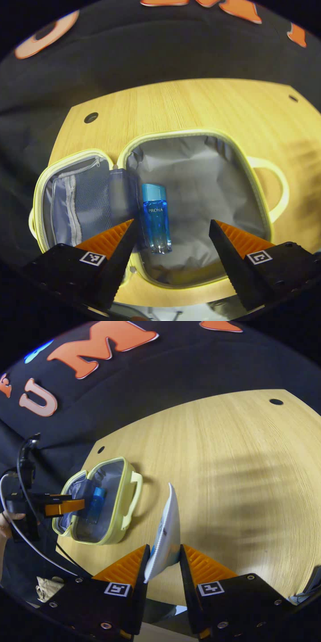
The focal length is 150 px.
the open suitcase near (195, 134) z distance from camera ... 27.3 centimetres
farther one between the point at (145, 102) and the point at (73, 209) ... the point at (145, 102)
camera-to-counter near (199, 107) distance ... 40.8 centimetres
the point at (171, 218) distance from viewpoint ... 24.4 centimetres
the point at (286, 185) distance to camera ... 24.0 centimetres
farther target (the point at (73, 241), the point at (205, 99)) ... the point at (205, 99)
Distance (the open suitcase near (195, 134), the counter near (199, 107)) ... 19.5 centimetres
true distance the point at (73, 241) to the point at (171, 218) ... 21.7 centimetres
